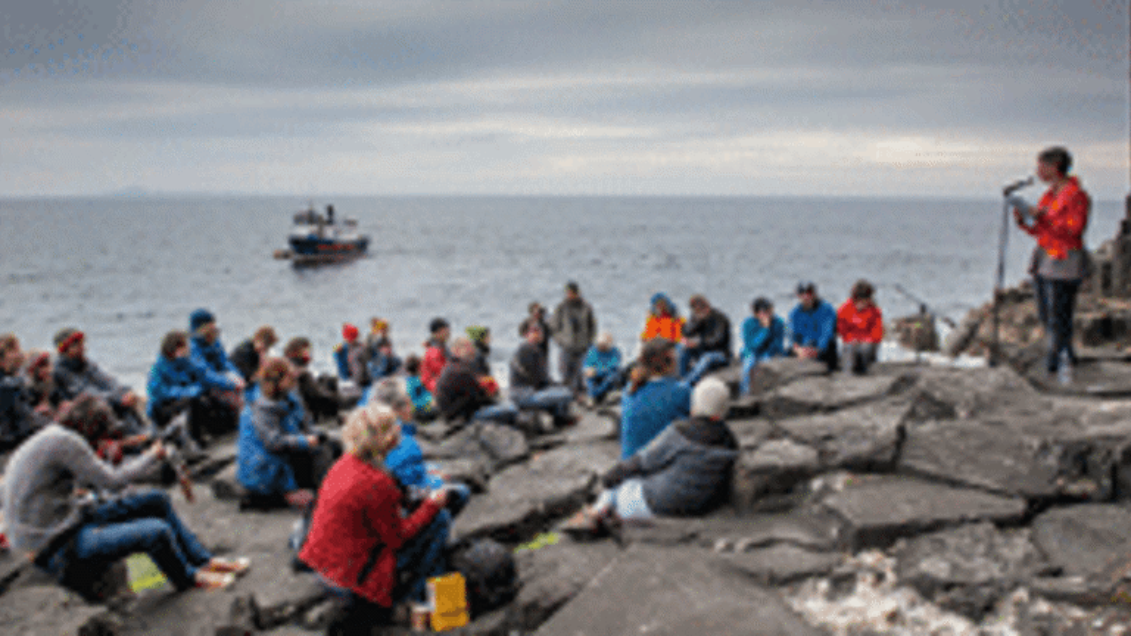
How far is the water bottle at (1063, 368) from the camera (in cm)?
794.1
